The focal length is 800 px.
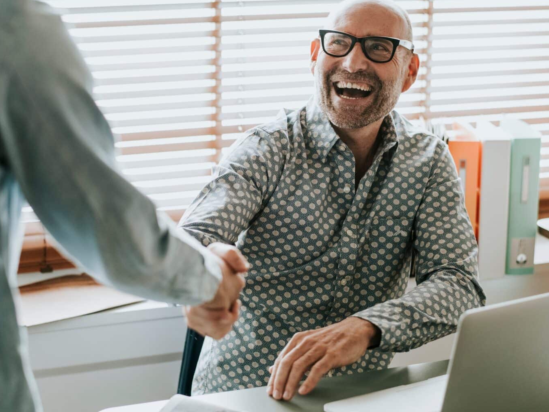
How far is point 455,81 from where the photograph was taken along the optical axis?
2.64 metres

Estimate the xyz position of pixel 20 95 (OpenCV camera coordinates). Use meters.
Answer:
(-0.21, -0.09, 0.65)

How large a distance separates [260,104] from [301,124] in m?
0.55

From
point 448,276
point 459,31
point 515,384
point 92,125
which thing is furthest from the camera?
point 459,31

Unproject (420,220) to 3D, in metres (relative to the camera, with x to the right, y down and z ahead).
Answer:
(0.32, 0.03, 1.76)

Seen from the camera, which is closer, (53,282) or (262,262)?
(262,262)

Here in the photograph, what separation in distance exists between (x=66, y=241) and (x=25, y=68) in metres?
0.19

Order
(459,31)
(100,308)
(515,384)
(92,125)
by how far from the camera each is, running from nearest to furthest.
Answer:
1. (92,125)
2. (515,384)
3. (100,308)
4. (459,31)

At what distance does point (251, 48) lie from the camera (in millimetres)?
2367

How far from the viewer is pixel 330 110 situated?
184 cm

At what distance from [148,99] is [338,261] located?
85 cm

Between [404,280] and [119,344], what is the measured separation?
781mm

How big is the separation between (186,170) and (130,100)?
0.26m

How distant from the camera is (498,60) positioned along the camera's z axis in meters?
2.65

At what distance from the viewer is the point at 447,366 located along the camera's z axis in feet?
4.60

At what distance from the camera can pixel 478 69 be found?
2.65 metres

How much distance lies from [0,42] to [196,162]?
1.73m

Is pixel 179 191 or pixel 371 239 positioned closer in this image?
pixel 371 239

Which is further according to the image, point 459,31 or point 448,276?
point 459,31

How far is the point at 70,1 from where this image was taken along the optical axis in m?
2.16

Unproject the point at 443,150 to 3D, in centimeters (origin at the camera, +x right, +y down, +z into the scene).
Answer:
(39, -13, 186)

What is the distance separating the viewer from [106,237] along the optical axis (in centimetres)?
74

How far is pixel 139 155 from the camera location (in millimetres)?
2317
